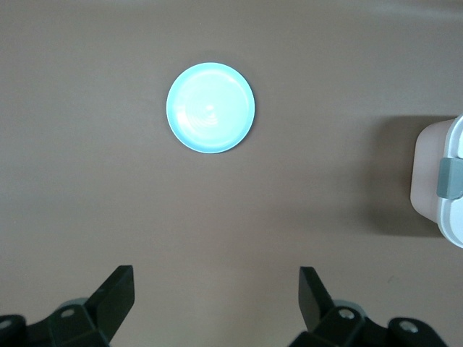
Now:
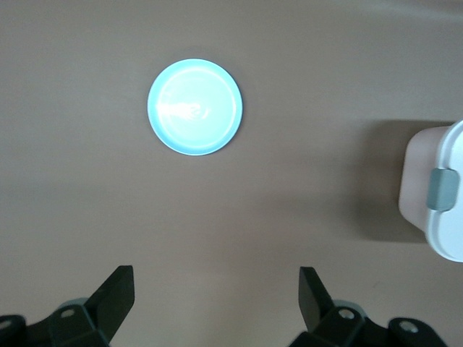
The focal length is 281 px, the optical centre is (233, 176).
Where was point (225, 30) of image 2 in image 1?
[238, 35]
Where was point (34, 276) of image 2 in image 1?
[58, 272]
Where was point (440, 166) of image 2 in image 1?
[449, 155]
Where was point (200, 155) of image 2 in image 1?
[215, 152]
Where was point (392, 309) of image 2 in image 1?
[408, 303]
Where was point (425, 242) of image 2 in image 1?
[439, 235]
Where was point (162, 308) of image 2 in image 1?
[179, 303]
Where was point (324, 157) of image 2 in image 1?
[335, 153]
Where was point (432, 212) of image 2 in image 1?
[443, 200]
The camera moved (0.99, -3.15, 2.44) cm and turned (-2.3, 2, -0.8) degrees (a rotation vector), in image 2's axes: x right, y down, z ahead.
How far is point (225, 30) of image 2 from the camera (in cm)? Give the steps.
Match in image 1: (238, 35)
Lens distortion: small
Corrected for the turn = (238, 35) rotated by (2.3, -2, 0.8) degrees = (230, 21)
Shift in y = 21 - 30 = -9 px, too small to triangulate
Depth ≈ 54.1 cm
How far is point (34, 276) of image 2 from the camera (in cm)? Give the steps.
Match in image 1: (58, 272)
Lens distortion: small
Corrected for the turn = (58, 272) rotated by (2.3, -2, 0.8) degrees = (45, 259)
Shift in y = 259 - 276 = -17 px
Pixels from centre = 259 - 176 = 83 px
Depth = (focal length * move down - pixels from centre * move ahead) / shift = (281 * (-3.15) - 83 * 2.44) / (-17) = (-885.15 - 202.52) / (-17) = -1087.67 / (-17) = 64.0 cm
